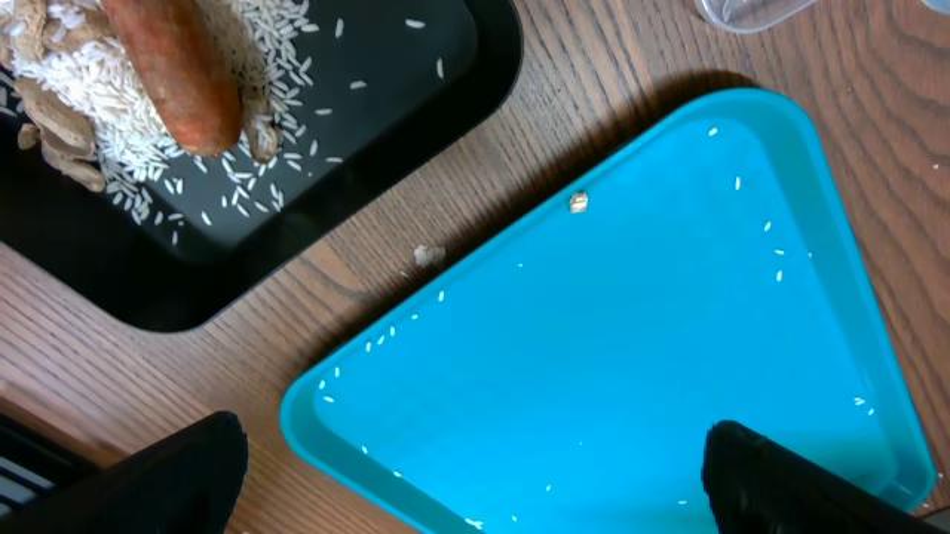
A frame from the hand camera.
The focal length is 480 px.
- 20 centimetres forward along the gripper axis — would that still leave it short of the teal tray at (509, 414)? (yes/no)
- No
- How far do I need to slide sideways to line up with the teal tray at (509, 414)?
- 20 millimetres right
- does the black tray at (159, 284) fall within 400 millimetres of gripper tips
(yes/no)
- Yes
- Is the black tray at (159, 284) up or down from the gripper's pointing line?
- Down
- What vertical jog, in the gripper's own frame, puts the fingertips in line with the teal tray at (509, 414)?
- 134 millimetres down
